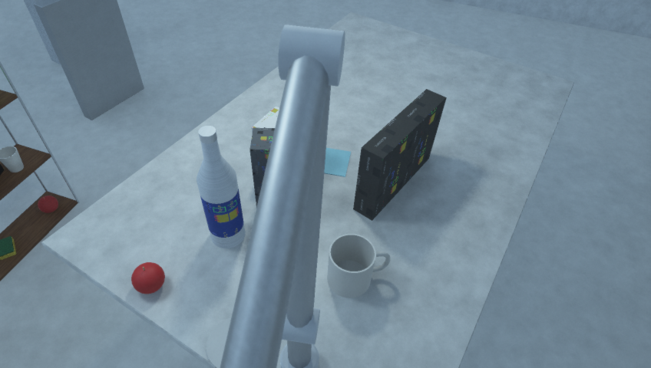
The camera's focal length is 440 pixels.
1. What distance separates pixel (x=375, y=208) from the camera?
99.6 cm
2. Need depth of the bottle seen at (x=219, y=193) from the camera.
83.0 cm
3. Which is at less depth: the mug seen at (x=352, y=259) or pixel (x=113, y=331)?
the mug seen at (x=352, y=259)
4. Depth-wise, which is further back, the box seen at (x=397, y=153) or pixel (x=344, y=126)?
pixel (x=344, y=126)
